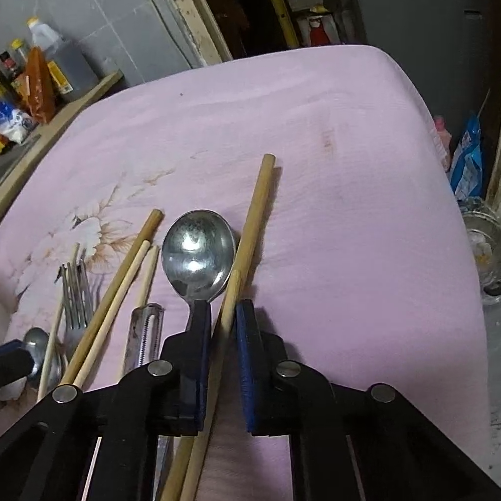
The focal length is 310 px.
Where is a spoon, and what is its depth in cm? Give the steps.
Pixel: (200, 243)
Edge pixels: (187, 302), (207, 210)
Apparent size = sqrt((207 - 187)^2 + (302 - 210)^2) = 94 px
Actual size ≈ 4.7 cm
Depth = focal length * actual size / apparent size = 310 * 4.7 / 94 = 15.5 cm
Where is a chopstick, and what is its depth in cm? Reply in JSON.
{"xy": [189, 458], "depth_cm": 9.3}
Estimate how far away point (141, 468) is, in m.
0.04
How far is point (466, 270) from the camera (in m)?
0.10
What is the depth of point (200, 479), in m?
0.09
